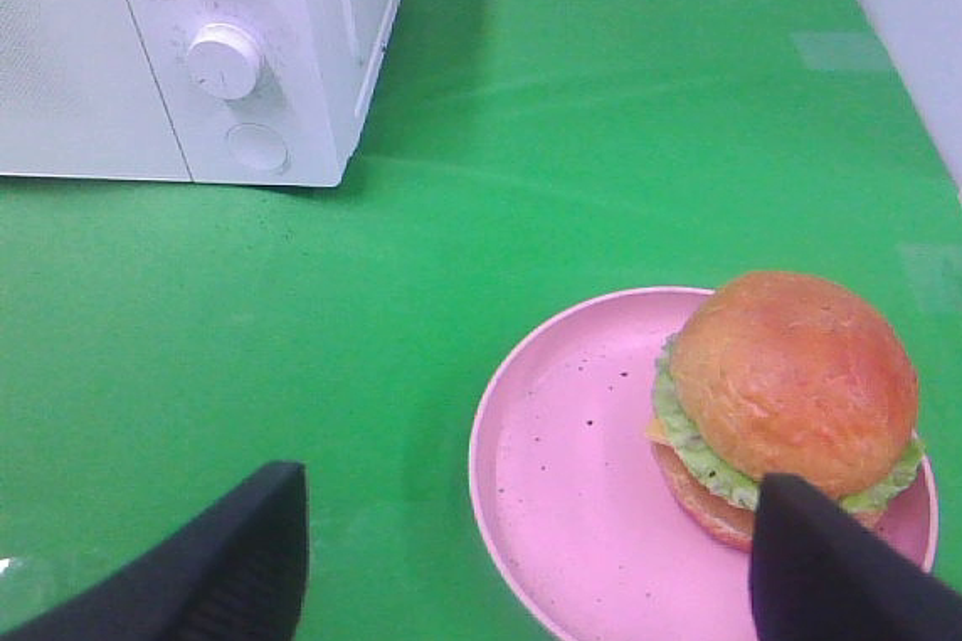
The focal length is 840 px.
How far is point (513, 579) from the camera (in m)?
0.363
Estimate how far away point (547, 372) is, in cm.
44.4
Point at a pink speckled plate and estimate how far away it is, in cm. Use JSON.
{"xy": [572, 507], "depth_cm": 39.9}
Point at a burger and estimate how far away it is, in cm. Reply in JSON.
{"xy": [787, 391], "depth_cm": 32.6}
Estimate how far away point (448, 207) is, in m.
0.538
